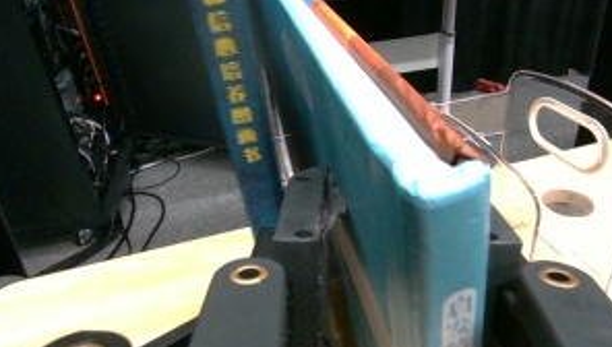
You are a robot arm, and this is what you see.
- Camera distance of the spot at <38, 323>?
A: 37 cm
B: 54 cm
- A
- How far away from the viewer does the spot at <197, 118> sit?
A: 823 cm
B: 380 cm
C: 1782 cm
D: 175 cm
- D
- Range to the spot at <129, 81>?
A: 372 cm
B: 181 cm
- B
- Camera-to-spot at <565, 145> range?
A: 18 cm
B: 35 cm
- B
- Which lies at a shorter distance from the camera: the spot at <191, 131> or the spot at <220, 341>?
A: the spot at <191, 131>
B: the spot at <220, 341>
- B
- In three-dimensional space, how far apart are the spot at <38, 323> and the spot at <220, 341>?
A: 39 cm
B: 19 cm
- A
